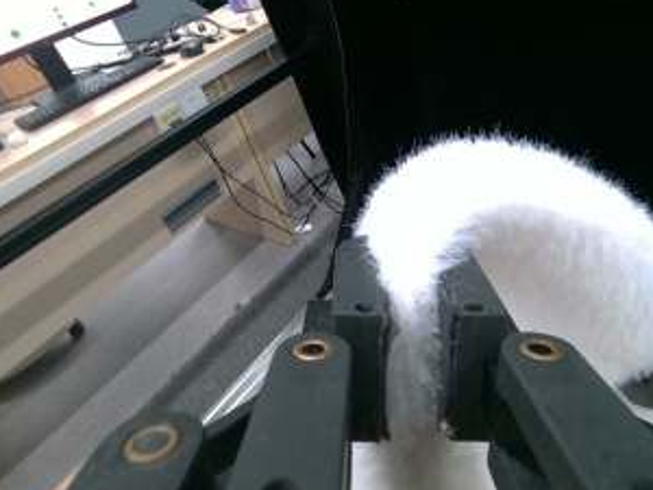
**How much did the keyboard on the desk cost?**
I can't tell the keyboard's price from a photo.

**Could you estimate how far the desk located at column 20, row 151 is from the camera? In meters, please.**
approx. 1.16 meters

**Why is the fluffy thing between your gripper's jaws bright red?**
It isn't red; it's white.

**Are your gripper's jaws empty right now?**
No, they're holding something.

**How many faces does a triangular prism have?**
Five faces

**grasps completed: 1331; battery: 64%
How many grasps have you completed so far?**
1331 grasps

